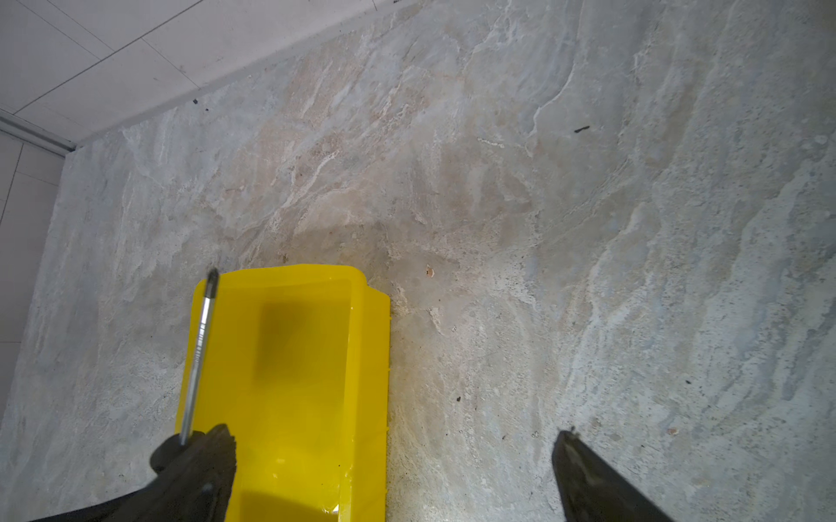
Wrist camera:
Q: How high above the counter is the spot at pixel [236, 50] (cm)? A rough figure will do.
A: 2 centimeters
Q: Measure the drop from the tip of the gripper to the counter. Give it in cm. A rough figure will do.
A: 16 centimeters
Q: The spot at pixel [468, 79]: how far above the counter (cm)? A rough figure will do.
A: 0 centimeters
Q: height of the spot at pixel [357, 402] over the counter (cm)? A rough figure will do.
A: 6 centimeters
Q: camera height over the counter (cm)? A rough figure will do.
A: 26 centimeters
